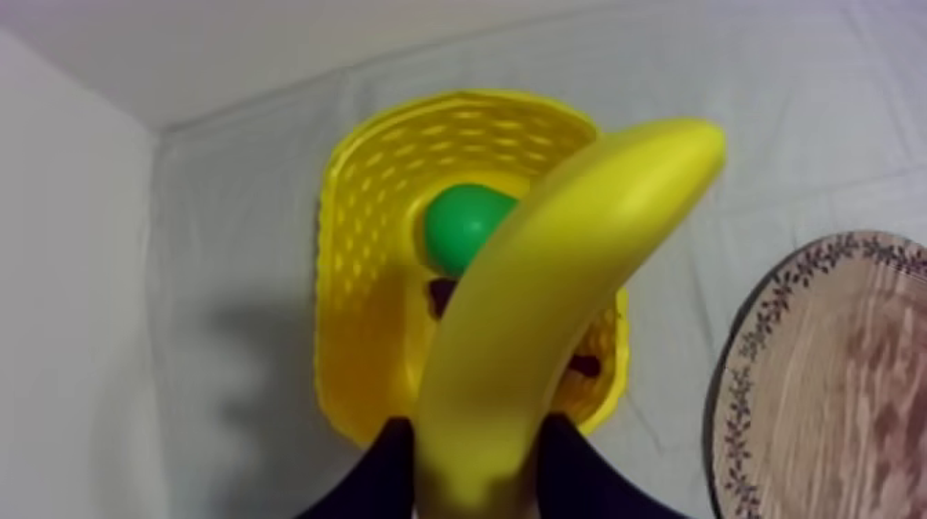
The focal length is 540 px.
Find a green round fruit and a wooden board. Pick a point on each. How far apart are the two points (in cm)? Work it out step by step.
Green round fruit: pixel (462, 227), depth ≈ 37.5 cm
Wooden board: pixel (828, 373), depth ≈ 36.0 cm
Difference in the image plane ≈ 32.5 cm
Depth difference = 37.5 − 36.0 = 1.5 cm
Total distance = √(difference in the image plane² + depth difference²) = √(32.5² + 1.5²) = 32.5 cm
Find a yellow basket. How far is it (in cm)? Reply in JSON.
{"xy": [364, 276], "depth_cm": 37.7}
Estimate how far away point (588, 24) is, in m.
0.46
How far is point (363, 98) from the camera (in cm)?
47.8
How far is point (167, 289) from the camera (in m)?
0.47
